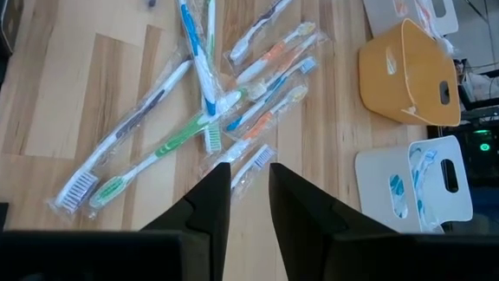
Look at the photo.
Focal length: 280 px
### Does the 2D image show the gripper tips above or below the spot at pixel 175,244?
Above

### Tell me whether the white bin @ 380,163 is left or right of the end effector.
Right

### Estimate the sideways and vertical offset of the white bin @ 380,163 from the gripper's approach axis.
8.4 in right; 5.3 in down

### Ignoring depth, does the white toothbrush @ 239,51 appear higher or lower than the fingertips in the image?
Higher

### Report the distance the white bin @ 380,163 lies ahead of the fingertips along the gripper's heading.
10.2 in

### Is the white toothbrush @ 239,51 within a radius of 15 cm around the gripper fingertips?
No

